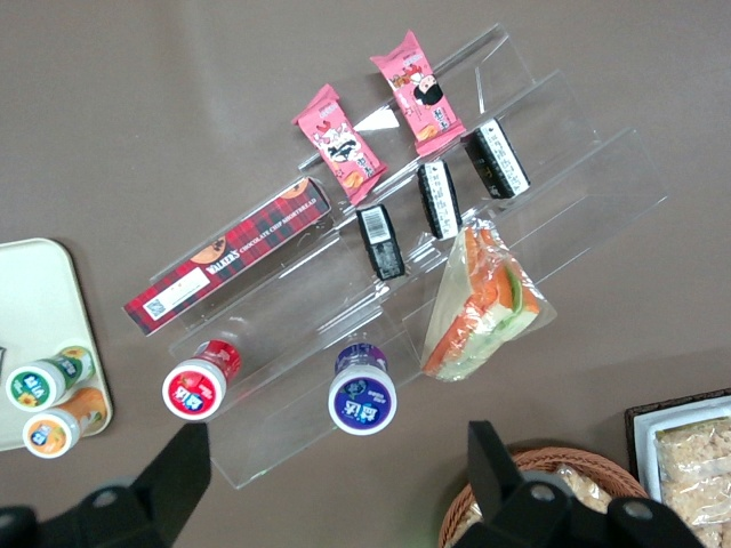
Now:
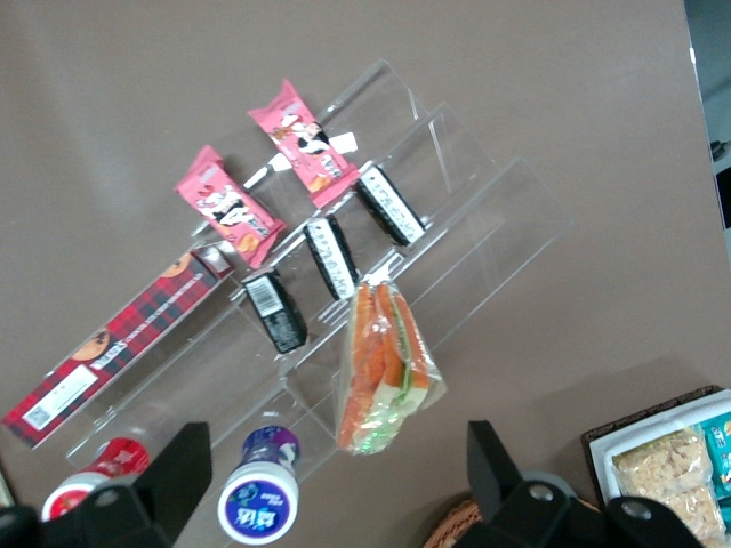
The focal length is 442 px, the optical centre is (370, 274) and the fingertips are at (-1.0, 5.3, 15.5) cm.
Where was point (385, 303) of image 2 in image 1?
[491, 243]
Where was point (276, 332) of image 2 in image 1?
[381, 260]
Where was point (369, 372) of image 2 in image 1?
[486, 293]
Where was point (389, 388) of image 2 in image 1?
[502, 309]
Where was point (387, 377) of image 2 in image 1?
[501, 299]
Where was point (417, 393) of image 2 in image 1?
[527, 316]
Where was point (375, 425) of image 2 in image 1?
[473, 345]
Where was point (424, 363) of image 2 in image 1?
[533, 293]
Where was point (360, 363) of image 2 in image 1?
[478, 284]
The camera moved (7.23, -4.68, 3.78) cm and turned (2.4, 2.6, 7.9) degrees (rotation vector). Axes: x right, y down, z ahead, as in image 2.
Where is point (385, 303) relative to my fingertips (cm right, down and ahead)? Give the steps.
Same point in image 1: (491, 243)
Lens distortion: small
With the camera's turn undone = (491, 243) rotated by (-2.4, -2.6, -7.9) degrees = (465, 247)
Disparity in x = 465 - 385 = 80 px
Pixels from centre = 465 - 370 = 95 px
Depth = (focal length × move right - pixels from centre × move ahead) / disparity = (442 × 7.23 - 95 × 3.78) / 80 = (3195.66 - 359.1) / 80 = 2836.56 / 80 = 35.5 cm
Right of the camera = (x - centre x) × depth / focal length = (385 - 370) × 35.5 / 442 = 1.2 cm
Down from the camera = (y - centre y) × depth / focal length = (303 - 274) × 35.5 / 442 = 2.3 cm
From the fingertips = (right, down, depth) - fingertips = (1.2, 2.3, 35.5) - (-1.0, 5.3, 15.5) = (2.2, -3.0, 20.0) cm
Would closing now pinch that exact spot? no
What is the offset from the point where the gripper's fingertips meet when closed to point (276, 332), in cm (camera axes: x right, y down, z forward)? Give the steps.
Same point in image 1: (381, 260)
Lens distortion: small
With the camera's turn undone = (381, 260) rotated by (-2.4, -2.6, -7.9) degrees = (360, 278)
Disparity in x = 360 - 276 = 84 px
Pixels from centre = 360 - 370 = -10 px
Depth = (focal length × move right - pixels from centre × move ahead) / disparity = (442 × 7.23 - (-10) × 3.78) / 84 = (3195.66 - (-37.8)) / 84 = 3233.46 / 84 = 38.5 cm
Right of the camera = (x - centre x) × depth / focal length = (276 - 370) × 38.5 / 442 = -8.2 cm
Down from the camera = (y - centre y) × depth / focal length = (332 - 274) × 38.5 / 442 = 5.1 cm
From the fingertips = (right, down, depth) - fingertips = (-8.2, 5.1, 38.5) - (-1.0, 5.3, 15.5) = (-7.2, -0.2, 23.0) cm
Would closing now pinch that exact spot? no
